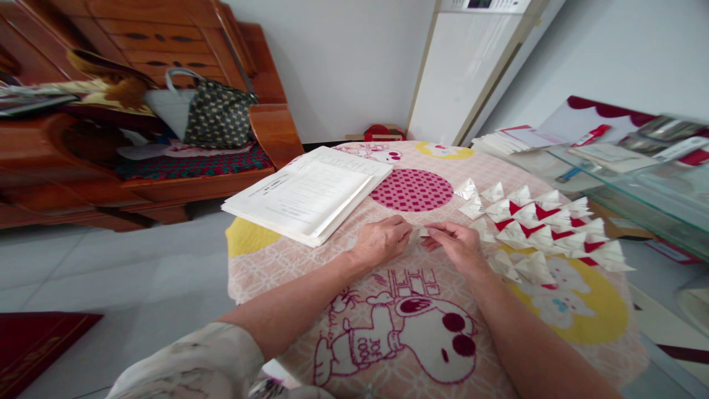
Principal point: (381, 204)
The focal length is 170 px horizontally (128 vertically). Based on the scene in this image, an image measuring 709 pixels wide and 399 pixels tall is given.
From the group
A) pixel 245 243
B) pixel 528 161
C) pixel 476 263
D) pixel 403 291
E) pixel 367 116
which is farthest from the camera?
pixel 367 116

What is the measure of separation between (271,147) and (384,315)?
31.23 inches

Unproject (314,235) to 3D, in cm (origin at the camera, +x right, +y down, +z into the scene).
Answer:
(-12.8, 7.9, 33.4)

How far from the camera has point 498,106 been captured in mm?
1142

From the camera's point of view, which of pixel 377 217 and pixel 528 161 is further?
pixel 528 161

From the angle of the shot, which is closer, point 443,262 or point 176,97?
point 443,262

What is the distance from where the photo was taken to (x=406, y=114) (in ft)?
4.102

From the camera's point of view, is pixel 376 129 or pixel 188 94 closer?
pixel 188 94

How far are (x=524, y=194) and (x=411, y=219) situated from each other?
13.00 inches

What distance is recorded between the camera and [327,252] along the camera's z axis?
32.7cm

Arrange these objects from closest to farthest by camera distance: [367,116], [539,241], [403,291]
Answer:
[403,291]
[539,241]
[367,116]

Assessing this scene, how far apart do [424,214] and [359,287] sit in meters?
0.242

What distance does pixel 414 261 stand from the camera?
13.06 inches

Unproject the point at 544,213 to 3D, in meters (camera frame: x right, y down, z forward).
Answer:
(0.434, 0.031, 0.462)

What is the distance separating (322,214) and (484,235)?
0.354 m

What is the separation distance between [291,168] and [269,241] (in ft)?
0.888

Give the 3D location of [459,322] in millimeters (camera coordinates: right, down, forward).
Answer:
(119, 237, 265)

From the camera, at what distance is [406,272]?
314 millimetres

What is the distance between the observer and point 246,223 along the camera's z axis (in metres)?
0.359

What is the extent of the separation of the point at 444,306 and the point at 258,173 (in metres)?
0.876

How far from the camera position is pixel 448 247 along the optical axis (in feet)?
0.921

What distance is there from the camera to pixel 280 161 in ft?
2.442

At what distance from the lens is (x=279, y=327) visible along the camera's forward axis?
205mm
